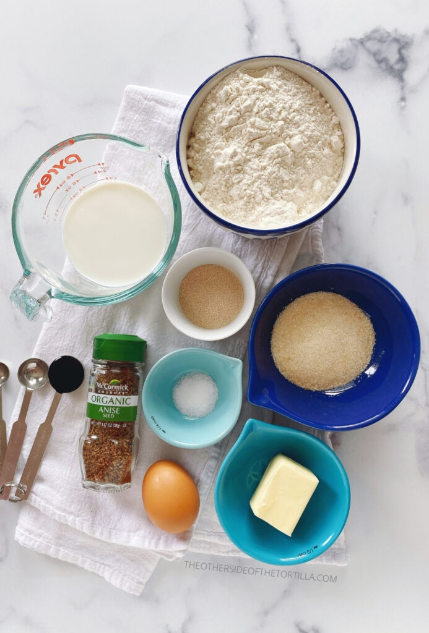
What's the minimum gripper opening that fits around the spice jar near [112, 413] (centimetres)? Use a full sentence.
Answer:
The real-world width of the spice jar near [112, 413] is close to 4 centimetres.
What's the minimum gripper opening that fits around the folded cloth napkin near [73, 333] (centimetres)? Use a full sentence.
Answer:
The real-world width of the folded cloth napkin near [73, 333] is close to 24 centimetres.
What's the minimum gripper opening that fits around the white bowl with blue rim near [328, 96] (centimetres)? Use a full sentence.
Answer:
The real-world width of the white bowl with blue rim near [328, 96] is close to 12 centimetres.
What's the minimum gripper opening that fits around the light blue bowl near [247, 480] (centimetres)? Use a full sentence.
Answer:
The real-world width of the light blue bowl near [247, 480] is close to 10 centimetres.
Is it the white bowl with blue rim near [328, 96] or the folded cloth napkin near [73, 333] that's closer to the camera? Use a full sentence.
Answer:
Looking at the white bowl with blue rim near [328, 96] and the folded cloth napkin near [73, 333], the camera sits closer to the white bowl with blue rim.
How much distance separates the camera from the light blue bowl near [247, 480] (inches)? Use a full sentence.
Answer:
In camera coordinates, the light blue bowl near [247, 480] has a depth of 18 inches.
